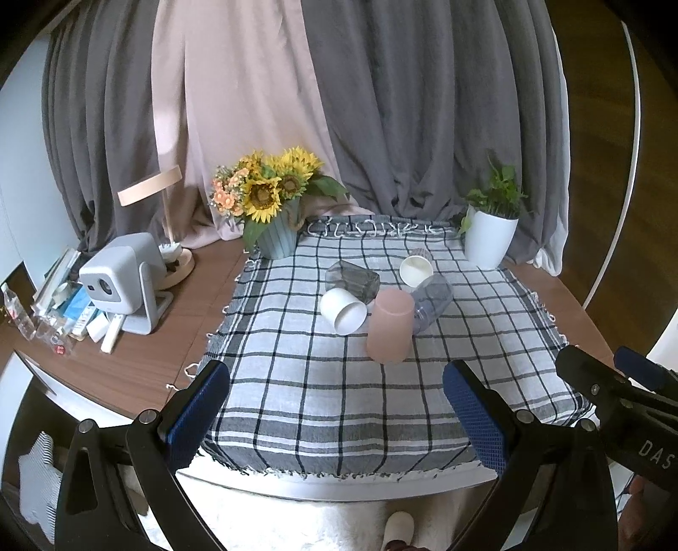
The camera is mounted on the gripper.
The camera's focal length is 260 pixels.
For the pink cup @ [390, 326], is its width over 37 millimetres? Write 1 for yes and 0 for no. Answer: 1
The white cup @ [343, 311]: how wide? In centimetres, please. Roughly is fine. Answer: approximately 6 centimetres
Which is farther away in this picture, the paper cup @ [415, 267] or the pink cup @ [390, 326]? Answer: the paper cup
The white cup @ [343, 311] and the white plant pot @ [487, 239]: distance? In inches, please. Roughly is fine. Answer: approximately 16 inches
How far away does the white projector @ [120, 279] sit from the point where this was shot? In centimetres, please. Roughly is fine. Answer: approximately 36 centimetres
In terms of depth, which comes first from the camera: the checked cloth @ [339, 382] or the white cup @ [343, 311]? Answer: the checked cloth
